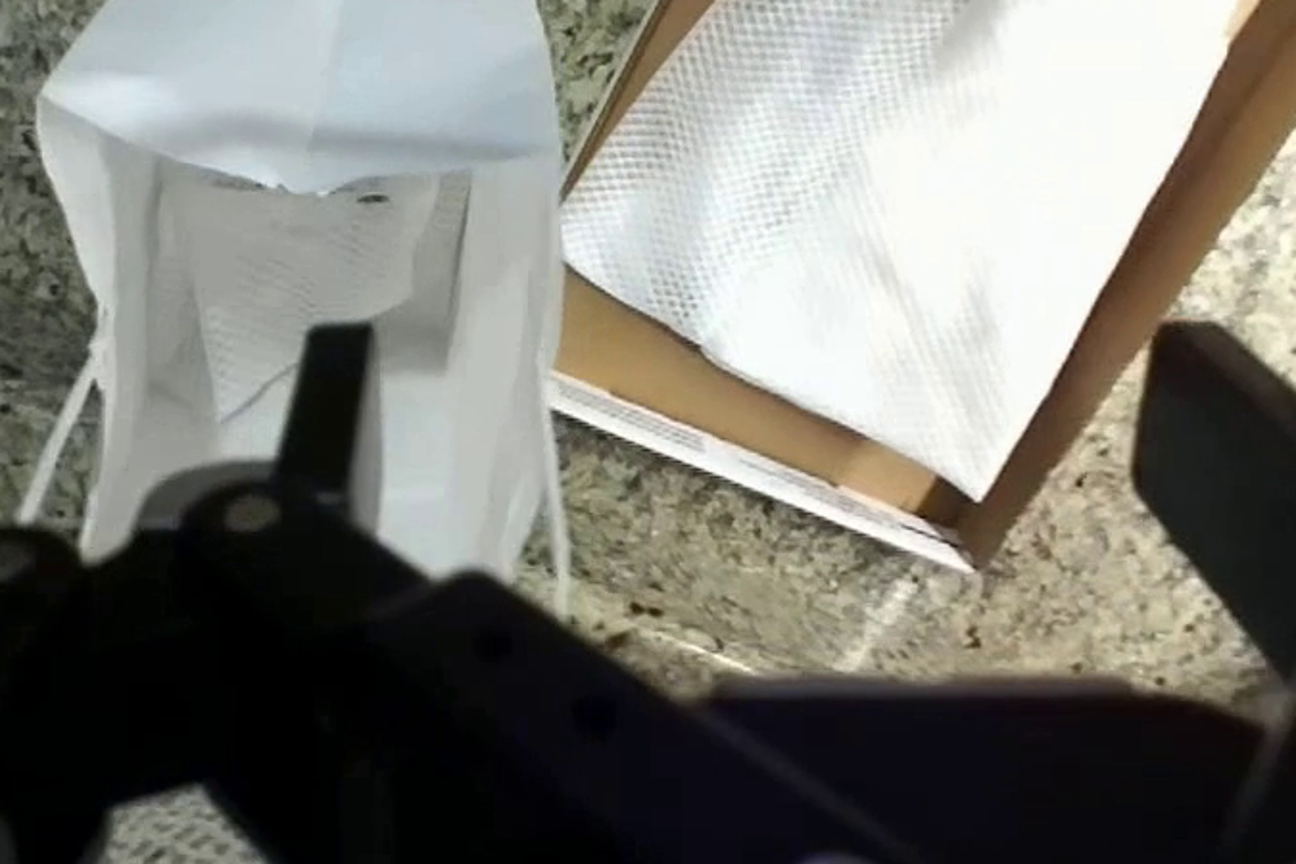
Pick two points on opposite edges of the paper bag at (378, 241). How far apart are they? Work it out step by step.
True span ≈ 13.8 cm
Endpoints: (66, 226), (561, 250)
Span in the image = sqrt((561 - 66)^2 + (250 - 226)^2) = 496 px
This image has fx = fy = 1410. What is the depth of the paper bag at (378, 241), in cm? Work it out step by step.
Distance = focal length * true span / span in the image = 1410 * 13.8 / 496 = 39.2 cm
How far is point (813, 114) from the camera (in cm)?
68.5
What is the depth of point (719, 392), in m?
0.791
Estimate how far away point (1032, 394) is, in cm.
76.3
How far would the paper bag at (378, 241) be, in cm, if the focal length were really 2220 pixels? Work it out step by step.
Distance = focal length * true span / span in the image = 2220 * 13.8 / 496 = 61.8 cm
